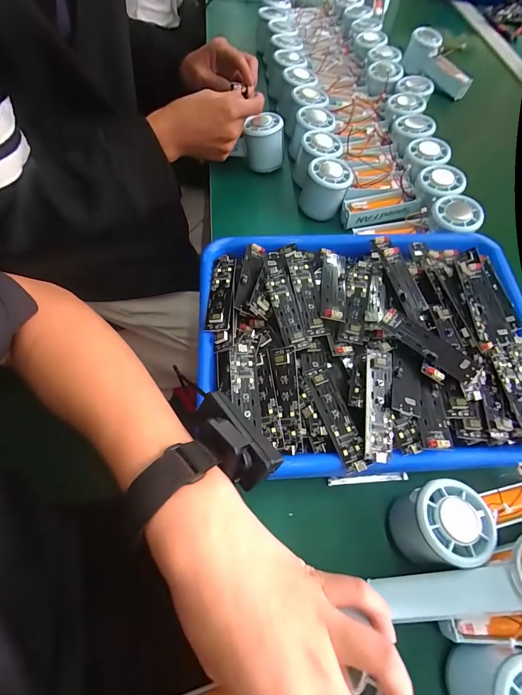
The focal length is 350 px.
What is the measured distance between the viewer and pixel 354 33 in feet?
2.070

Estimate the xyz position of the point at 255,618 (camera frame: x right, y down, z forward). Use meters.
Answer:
(-0.003, 0.135, 0.175)

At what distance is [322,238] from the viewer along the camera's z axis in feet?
1.281

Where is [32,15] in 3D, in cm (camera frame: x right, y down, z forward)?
(-20.9, -30.4, 32.0)

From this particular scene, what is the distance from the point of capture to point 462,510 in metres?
0.259

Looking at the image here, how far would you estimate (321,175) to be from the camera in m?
0.436

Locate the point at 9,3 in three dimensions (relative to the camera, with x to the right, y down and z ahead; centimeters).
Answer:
(-21.4, -29.4, 29.8)

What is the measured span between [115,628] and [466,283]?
0.526 m

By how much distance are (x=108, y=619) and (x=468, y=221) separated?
2.003 ft

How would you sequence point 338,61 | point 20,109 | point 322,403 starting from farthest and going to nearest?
point 338,61 → point 20,109 → point 322,403

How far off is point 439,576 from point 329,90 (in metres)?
0.655

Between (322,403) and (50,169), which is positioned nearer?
(322,403)

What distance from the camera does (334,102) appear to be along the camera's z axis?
0.536 metres

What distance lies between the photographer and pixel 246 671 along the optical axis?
166 mm

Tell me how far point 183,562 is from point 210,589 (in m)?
0.019

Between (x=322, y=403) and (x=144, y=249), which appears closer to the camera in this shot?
(x=322, y=403)

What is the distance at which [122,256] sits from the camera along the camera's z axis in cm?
53.0

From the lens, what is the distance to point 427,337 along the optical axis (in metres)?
0.318

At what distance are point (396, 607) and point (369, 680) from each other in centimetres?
5.2

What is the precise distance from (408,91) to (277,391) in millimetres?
537

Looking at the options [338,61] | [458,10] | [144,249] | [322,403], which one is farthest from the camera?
[458,10]

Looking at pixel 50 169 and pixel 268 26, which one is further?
pixel 268 26

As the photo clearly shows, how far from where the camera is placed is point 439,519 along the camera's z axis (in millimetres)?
254
